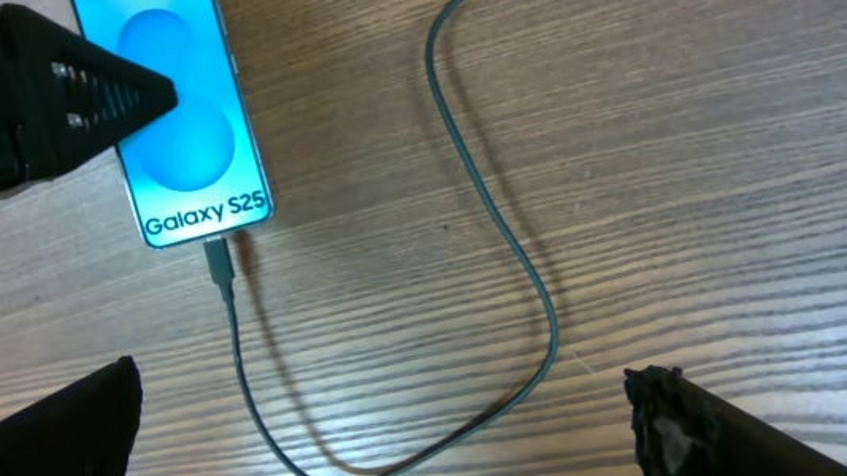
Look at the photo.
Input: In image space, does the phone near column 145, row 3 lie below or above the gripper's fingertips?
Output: above
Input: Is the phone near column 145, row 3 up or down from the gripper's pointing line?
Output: up
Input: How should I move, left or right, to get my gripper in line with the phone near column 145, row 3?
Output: left
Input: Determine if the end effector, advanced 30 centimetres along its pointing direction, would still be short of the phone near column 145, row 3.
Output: no
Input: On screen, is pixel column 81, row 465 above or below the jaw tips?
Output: below
